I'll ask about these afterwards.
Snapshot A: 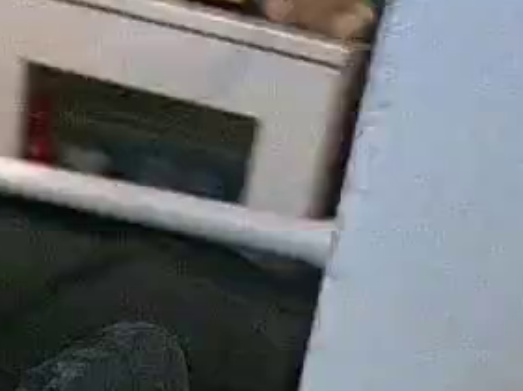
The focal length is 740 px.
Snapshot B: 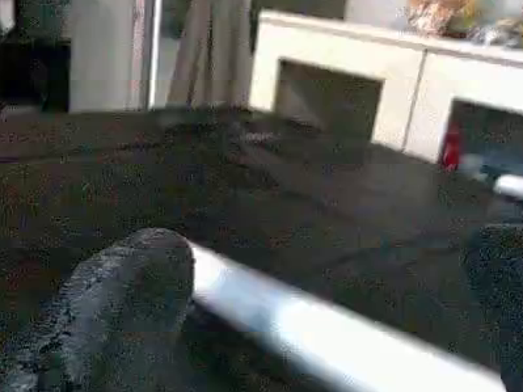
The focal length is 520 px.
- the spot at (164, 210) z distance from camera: 44.5 centimeters
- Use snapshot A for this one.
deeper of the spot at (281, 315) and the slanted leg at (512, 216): the spot at (281, 315)
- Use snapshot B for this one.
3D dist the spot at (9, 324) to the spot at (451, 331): 26.7 centimeters
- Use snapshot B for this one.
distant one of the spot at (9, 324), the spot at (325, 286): the spot at (325, 286)
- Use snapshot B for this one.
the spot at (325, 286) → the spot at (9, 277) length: 20.4 centimeters
